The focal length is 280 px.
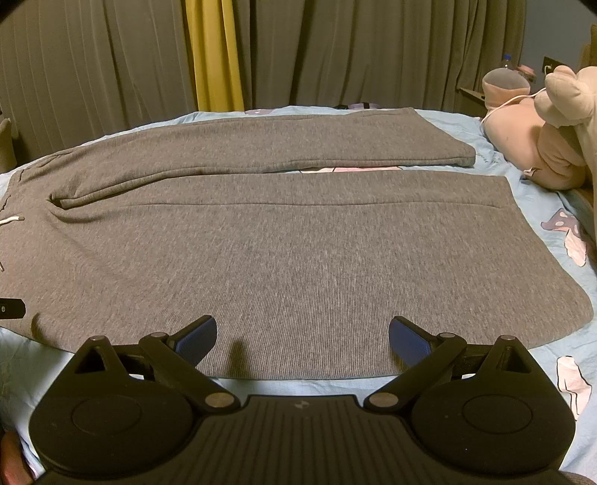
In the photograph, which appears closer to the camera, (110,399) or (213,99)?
(110,399)

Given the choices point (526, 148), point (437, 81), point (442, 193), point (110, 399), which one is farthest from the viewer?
point (437, 81)

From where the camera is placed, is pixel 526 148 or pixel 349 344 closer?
pixel 349 344

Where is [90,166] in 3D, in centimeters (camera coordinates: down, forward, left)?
(-13.7, 32.6, 33.1)

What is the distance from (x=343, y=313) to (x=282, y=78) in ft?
3.90

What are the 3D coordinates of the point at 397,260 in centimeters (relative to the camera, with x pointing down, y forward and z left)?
(0.6, 22.6, -8.1)

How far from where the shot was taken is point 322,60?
100.3 centimetres

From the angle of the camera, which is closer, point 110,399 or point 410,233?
point 110,399

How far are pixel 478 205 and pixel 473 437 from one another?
30.6 centimetres

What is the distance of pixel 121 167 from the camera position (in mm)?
302

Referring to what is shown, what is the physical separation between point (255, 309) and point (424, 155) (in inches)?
11.66

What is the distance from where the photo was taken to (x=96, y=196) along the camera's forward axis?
0.892 feet

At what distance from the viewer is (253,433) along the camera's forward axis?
0.05 m

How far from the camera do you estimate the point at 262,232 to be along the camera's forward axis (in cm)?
24.3

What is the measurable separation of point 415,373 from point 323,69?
1.29 meters

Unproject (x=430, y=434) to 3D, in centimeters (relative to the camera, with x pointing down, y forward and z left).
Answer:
(3.6, 4.3, -2.6)

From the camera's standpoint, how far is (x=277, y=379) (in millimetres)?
160

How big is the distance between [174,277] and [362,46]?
1240 mm

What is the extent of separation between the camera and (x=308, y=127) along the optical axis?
375mm

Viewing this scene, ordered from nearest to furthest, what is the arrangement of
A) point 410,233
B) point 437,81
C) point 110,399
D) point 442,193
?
point 110,399 → point 410,233 → point 442,193 → point 437,81

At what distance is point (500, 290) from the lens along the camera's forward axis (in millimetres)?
205

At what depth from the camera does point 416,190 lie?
0.29 meters

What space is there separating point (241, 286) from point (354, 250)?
3.83 inches
